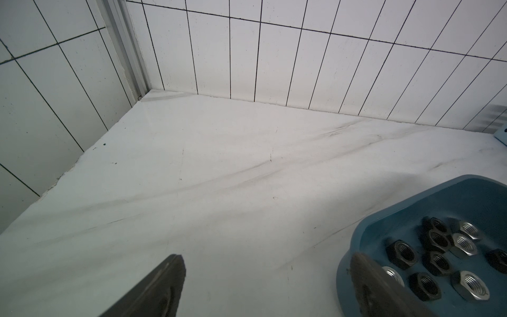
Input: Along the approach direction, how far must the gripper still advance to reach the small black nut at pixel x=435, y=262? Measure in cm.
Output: 6.3 cm from the fingertips.
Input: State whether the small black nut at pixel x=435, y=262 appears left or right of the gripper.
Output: From what I can see, right.
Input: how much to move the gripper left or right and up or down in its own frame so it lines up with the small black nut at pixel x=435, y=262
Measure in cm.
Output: In the gripper frame, pointing the fingers straight at the small black nut at pixel x=435, y=262 calls for a shift of 19.0 cm to the right and 9.4 cm down.
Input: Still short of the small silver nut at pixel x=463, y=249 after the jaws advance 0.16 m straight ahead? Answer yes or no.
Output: No.
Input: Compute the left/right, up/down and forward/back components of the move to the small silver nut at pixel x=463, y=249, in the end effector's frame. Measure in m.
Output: In the tool frame, the offset from the fingertips to the small silver nut at pixel x=463, y=249 is 0.226 m to the right, 0.086 m down and 0.072 m forward.
